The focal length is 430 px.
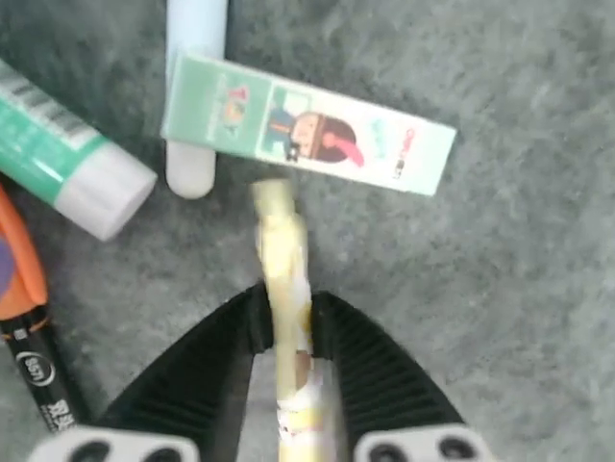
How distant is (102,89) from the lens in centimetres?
10.8

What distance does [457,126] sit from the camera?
0.369 ft

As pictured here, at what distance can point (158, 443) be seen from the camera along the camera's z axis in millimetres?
71

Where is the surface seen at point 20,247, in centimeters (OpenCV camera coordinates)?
(-7.5, 0.4, 11.0)

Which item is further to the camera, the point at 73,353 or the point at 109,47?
the point at 73,353

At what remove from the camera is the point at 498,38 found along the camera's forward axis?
10.7 centimetres

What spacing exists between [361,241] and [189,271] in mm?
49

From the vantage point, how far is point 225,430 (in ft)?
0.279

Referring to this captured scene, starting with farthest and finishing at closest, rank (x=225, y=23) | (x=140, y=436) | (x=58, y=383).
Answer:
(x=58, y=383) > (x=225, y=23) > (x=140, y=436)

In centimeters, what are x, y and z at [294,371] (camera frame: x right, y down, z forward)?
(-0.6, 3.7, 11.5)

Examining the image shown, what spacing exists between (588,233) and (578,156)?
0.022 metres

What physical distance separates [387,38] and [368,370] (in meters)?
0.079

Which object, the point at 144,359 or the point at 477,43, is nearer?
the point at 477,43

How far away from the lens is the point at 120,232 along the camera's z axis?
118 mm

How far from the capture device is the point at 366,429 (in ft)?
0.263

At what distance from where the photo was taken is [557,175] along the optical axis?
0.117 metres

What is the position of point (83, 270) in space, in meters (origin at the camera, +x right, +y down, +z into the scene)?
(-0.065, 0.011, 0.121)

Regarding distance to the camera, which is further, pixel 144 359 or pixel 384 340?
pixel 144 359

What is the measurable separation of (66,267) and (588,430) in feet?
0.551

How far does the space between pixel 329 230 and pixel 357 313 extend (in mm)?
24

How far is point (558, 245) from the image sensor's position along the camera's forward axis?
0.122 meters

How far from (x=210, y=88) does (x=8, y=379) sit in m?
0.110

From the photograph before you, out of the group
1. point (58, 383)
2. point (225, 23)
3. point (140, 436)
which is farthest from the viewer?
point (58, 383)
